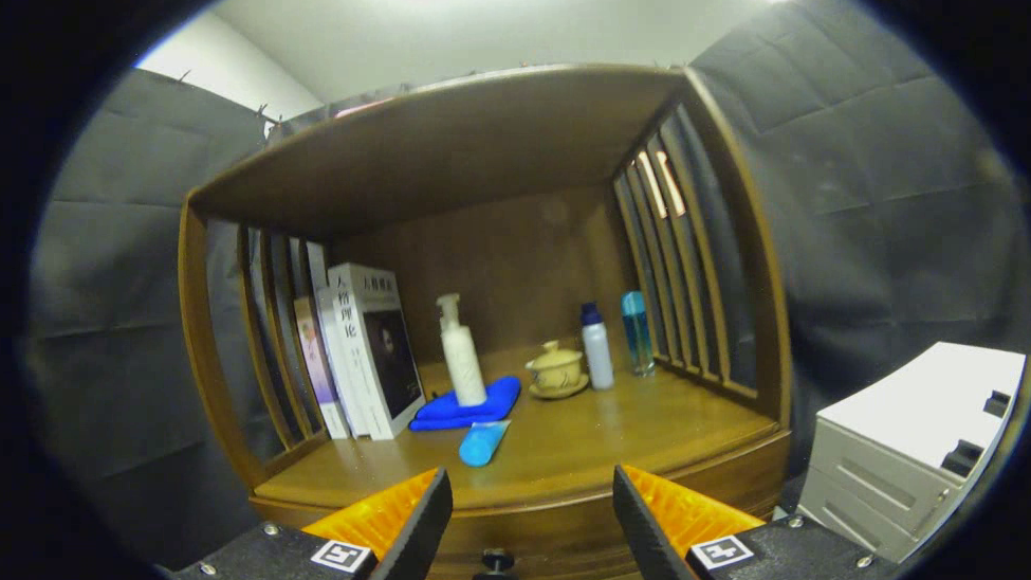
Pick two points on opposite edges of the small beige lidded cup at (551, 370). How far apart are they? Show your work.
True size ≈ 7.6 cm
Opposite edges: (531, 376), (584, 363)
Size in the image = sqrt((584 - 531)^2 + (376 - 363)^2) = 55 px
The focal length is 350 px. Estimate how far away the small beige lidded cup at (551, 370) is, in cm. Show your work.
Depth = focal length * true size / size in the image = 350 * 7.6 / 55 = 48.4 cm
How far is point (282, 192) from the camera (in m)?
0.302
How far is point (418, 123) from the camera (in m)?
0.262
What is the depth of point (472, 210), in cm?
56.5
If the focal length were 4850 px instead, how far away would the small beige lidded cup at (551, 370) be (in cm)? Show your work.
Depth = focal length * true size / size in the image = 4850 * 7.6 / 55 = 670.2 cm
